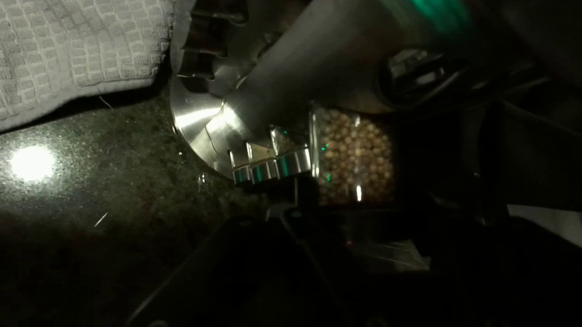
The actual distance between the spot at pixel x=192, y=229 and the spot at pixel x=72, y=215 is close to 11.0 cm.
The distance between the lens and the spot at pixel x=128, y=65 is 31.0 cm.
distance from the spot at pixel x=128, y=65 to the spot at pixel x=150, y=125 is roughly 6.4 cm
In the real scene, the spot at pixel x=204, y=216 and the spot at pixel x=7, y=64 are separated by 22.5 cm, point to point.
Along the camera's viewing axis, the spot at pixel x=7, y=64 is 30.0 cm out.
